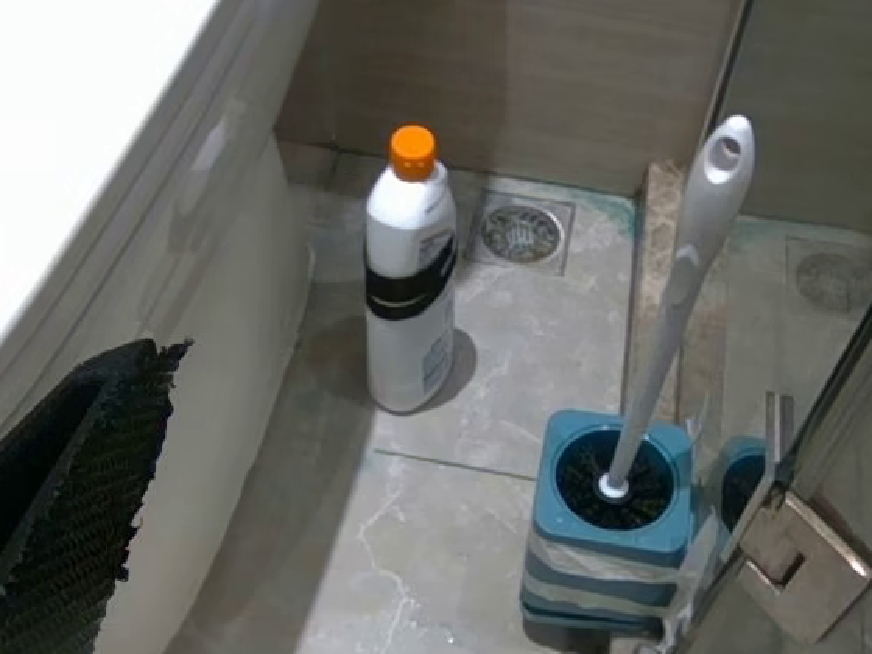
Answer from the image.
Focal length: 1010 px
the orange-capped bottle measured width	3 inches.
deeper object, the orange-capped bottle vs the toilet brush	The orange-capped bottle.
